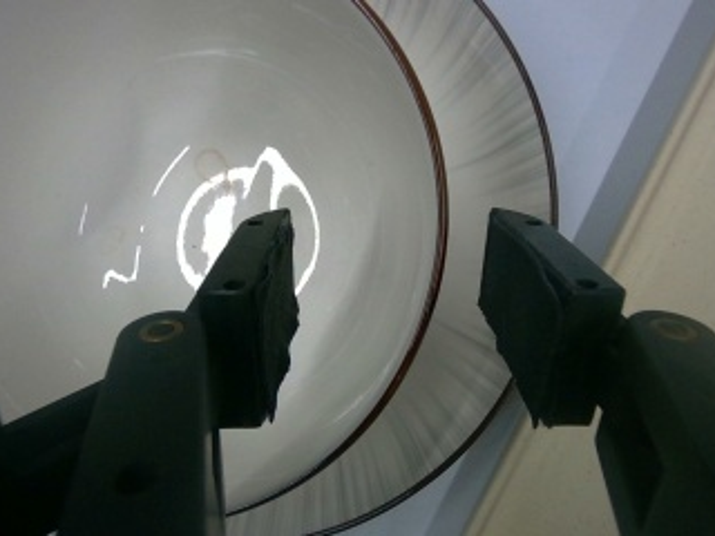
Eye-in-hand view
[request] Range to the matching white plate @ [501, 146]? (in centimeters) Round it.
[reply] 15 cm
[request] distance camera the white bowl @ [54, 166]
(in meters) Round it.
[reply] 0.17 m
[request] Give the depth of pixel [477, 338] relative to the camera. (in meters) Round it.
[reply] 0.15 m
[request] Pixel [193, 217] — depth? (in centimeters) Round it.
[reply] 17 cm
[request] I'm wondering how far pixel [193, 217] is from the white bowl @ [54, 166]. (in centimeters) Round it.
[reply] 5 cm
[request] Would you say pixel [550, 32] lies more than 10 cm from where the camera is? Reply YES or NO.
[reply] YES
